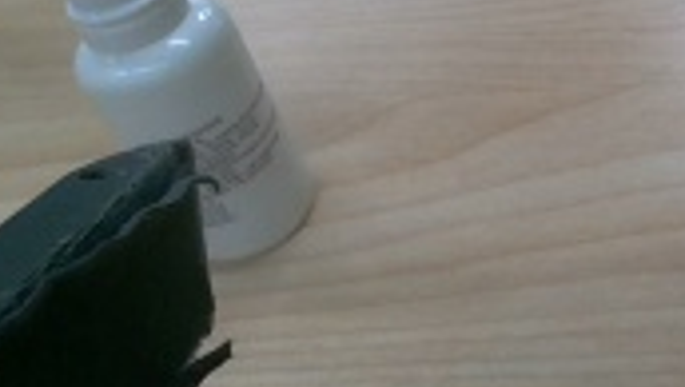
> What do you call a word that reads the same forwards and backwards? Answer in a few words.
A palindrome
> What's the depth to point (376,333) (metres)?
0.170 m.
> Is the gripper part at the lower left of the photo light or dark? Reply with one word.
Dark
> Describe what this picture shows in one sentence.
A white bottle with printed text on its side stands on a pale wood-grain surface, with a dark, rough-edged gripper part in front of it at the lower left.
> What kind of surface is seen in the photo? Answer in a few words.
A pale wood-grain surface
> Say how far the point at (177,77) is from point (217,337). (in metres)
0.053 m.
